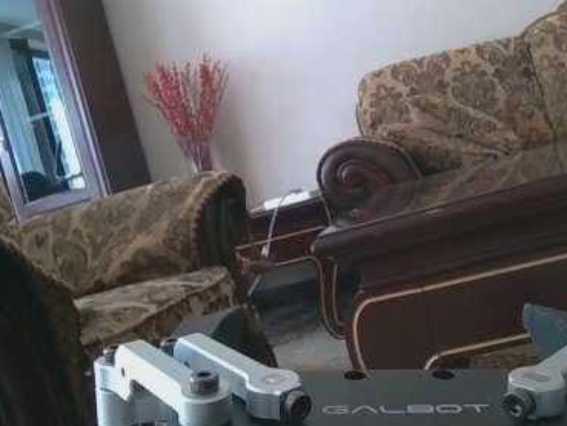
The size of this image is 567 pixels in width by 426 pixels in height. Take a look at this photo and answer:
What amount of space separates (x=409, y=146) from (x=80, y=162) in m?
1.534

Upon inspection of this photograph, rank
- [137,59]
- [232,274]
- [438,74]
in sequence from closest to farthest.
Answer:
[232,274] → [438,74] → [137,59]

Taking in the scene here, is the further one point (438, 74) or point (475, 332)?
point (438, 74)

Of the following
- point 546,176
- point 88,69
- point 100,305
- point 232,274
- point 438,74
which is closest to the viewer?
point 546,176

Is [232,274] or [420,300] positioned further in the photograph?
[232,274]

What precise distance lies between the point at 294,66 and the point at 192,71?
0.505 m

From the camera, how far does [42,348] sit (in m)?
0.838

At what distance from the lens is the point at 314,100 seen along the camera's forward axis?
2891 mm

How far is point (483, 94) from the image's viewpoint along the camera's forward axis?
2384 mm

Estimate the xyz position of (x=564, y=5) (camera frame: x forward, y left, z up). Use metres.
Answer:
(2.450, -1.215, 0.898)

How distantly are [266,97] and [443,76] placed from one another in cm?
89.9

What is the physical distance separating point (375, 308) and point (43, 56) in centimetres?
246.9

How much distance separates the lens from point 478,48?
95.71 inches

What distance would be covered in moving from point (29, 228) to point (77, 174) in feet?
4.053

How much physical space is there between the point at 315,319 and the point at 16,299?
1.821 metres

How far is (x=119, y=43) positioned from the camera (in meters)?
3.115

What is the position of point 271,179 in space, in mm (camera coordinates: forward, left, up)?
(2988, 54, 167)

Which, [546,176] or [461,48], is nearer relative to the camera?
[546,176]

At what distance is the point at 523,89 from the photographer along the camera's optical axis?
2.358 metres

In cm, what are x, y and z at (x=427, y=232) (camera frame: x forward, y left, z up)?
(76.4, -18.6, -2.6)

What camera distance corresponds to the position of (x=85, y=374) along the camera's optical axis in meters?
0.883

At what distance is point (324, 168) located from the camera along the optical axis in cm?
198.1

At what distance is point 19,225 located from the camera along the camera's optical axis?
5.597 ft
